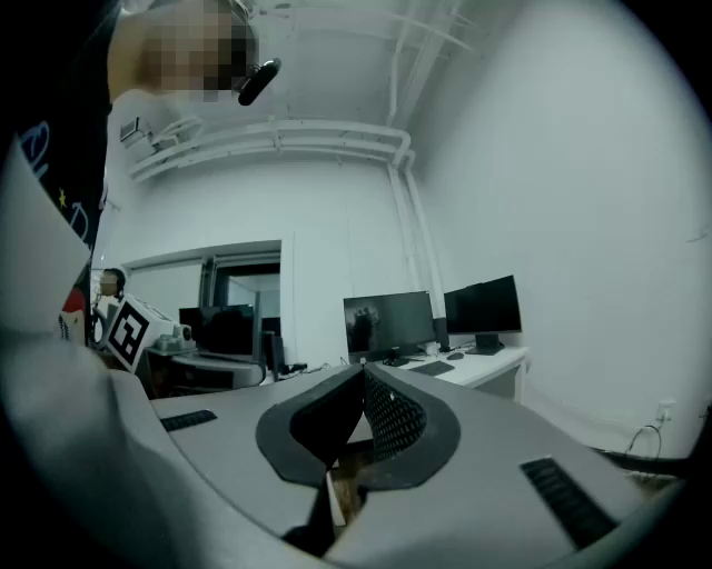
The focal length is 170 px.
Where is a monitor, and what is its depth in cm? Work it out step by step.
Pixel: (386, 322)
Opposite edges: (386, 294), (392, 350)
Size in the image = √((392 − 386)² + (350 − 294)²) = 56 px
Real size ≈ 36.7 cm
Distance = focal length × real size ÷ size in the image = 170 × 36.7 ÷ 56 = 111.4 cm
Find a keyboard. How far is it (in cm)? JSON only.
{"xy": [436, 368], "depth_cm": 78.2}
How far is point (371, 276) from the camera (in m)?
1.394
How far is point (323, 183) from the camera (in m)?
1.552
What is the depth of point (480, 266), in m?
1.180
